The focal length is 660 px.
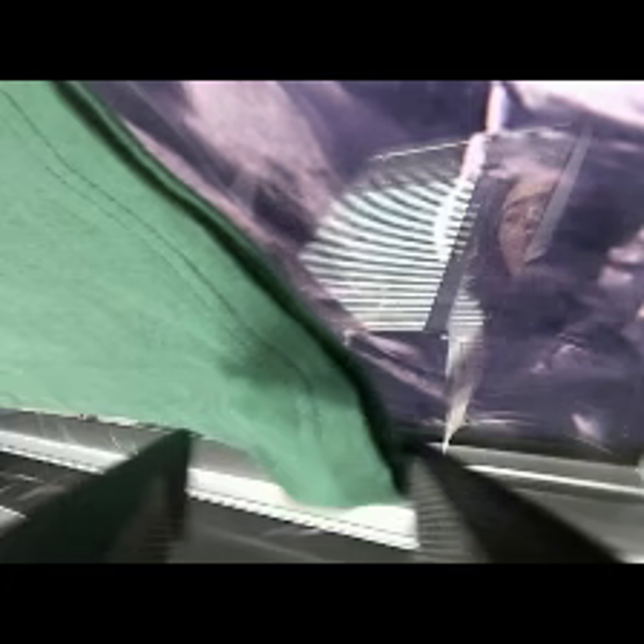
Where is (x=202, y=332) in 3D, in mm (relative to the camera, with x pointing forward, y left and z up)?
(188, 22, 7)

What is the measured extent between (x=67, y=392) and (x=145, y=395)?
52 mm

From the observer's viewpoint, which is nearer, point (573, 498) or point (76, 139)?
point (76, 139)

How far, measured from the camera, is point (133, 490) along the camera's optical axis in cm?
12.3

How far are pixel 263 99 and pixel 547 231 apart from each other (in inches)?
2.15

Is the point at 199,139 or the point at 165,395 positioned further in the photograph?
the point at 165,395

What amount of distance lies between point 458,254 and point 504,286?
1.2 centimetres

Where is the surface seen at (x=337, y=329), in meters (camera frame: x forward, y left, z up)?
(0.167, -0.015, 0.007)

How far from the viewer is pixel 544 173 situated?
0.106 metres

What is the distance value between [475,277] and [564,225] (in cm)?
2.2

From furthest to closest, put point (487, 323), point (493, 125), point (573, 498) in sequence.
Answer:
point (573, 498)
point (487, 323)
point (493, 125)

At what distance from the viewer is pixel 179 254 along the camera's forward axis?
0.158m

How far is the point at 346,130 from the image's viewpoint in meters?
0.112

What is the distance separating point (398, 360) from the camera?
6.69 inches

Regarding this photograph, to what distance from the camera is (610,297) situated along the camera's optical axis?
12.4 centimetres

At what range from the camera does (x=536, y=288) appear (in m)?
0.129

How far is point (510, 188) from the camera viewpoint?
0.110m

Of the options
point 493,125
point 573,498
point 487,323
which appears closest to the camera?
point 493,125

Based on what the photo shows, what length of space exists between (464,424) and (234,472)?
0.138 m

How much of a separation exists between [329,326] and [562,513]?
0.350 ft

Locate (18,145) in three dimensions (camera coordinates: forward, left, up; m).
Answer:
(0.144, 0.057, 0.047)

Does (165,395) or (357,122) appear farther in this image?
(165,395)

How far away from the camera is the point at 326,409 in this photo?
6.29 inches
